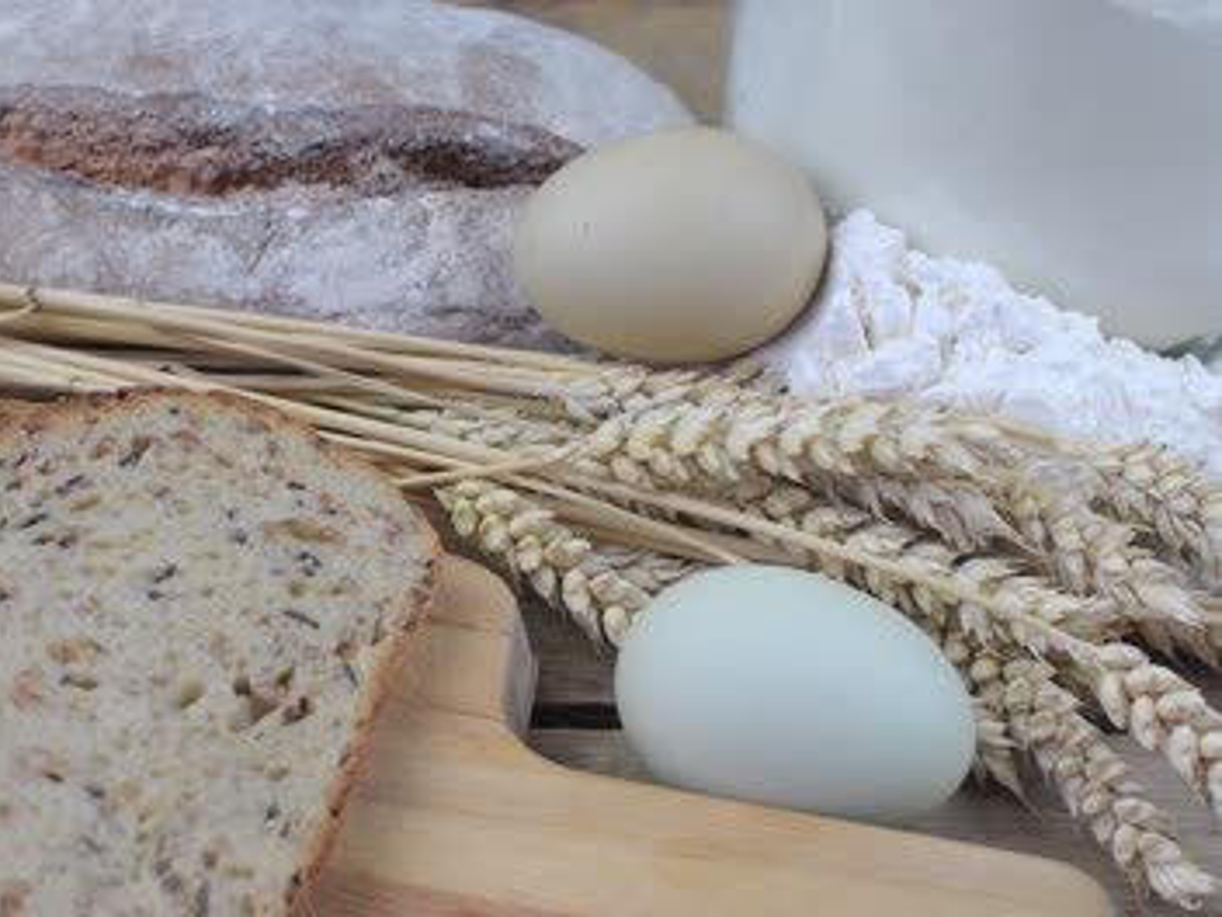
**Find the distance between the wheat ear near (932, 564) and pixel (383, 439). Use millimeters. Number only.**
101

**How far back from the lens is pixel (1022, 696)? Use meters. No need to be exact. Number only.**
0.44

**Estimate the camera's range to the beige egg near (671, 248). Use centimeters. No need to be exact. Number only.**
49

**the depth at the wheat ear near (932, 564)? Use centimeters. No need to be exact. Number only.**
45

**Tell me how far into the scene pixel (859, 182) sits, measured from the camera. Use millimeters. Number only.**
517

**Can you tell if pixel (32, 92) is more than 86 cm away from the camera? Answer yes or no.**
No

